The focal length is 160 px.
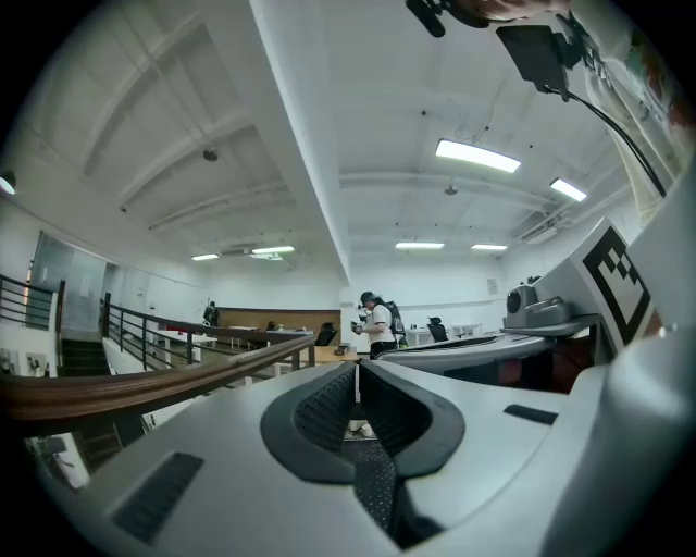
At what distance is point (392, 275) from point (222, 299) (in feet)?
20.82

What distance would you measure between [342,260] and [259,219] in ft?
8.08

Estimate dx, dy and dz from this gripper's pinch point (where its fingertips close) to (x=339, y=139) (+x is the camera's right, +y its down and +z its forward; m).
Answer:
(-0.241, -2.189, 1.993)

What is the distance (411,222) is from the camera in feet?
13.22

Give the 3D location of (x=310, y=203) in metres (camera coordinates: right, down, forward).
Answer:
(-0.417, -0.698, 1.447)

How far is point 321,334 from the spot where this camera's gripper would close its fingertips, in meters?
2.71

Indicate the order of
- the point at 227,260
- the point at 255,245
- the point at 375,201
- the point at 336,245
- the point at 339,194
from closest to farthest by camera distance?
1. the point at 336,245
2. the point at 339,194
3. the point at 375,201
4. the point at 255,245
5. the point at 227,260

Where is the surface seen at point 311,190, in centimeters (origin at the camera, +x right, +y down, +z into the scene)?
(-36.9, -74.4, 128.6)

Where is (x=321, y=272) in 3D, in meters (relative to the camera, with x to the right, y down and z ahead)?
(-1.115, -0.191, 5.417)

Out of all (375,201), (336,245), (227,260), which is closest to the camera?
(336,245)

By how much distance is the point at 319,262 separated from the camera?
5458 millimetres

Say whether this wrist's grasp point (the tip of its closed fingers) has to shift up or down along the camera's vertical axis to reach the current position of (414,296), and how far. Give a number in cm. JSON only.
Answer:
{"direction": "down", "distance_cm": 53.5}

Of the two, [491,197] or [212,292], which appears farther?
[212,292]

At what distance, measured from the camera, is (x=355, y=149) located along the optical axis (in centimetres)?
227.8

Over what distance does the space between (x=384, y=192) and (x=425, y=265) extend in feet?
10.32

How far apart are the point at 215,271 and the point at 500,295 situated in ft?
36.33

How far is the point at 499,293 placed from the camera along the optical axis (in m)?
4.97

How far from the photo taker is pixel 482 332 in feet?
15.76

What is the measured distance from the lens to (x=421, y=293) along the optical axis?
5.14 meters

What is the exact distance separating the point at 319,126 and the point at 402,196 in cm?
231.6

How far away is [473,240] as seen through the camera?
14.451 ft

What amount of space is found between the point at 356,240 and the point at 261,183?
2965 millimetres

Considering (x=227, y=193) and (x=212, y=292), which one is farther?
(x=212, y=292)

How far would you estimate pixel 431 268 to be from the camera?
207.37 inches

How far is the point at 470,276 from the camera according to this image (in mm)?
5151

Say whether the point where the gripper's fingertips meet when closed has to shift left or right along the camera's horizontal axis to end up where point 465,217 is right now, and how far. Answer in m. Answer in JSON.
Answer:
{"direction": "right", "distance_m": 2.841}

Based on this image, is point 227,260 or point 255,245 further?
point 227,260
